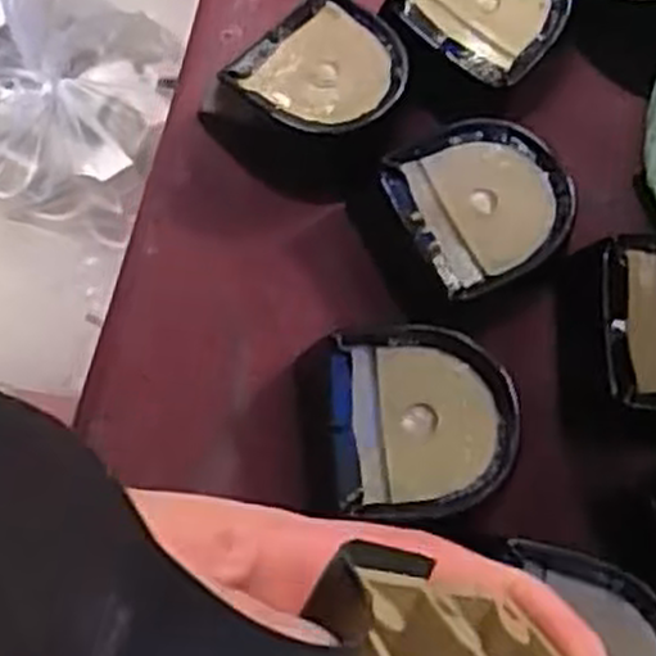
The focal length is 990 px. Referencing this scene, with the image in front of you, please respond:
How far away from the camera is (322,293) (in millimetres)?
347

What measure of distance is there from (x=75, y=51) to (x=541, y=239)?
0.792 metres

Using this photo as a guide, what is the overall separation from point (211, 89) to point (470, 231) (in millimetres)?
113

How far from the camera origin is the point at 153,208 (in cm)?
35.0

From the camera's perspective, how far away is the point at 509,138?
1.082ft

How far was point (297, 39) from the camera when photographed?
338mm

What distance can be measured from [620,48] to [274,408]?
0.655ft

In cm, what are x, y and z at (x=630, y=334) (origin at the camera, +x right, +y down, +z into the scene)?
(9.6, 0.0, 32.5)

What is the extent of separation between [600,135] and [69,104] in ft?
2.324

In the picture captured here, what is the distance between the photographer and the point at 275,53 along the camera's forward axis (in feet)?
1.102

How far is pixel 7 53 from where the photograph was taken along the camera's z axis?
0.969 metres

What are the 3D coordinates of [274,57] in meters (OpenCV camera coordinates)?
(-0.019, -0.095, 0.336)

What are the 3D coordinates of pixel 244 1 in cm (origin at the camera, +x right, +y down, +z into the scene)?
(-3.3, -12.9, 37.5)

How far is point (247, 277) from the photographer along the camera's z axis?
347 mm

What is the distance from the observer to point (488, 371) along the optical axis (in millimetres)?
306

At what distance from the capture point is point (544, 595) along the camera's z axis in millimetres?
224
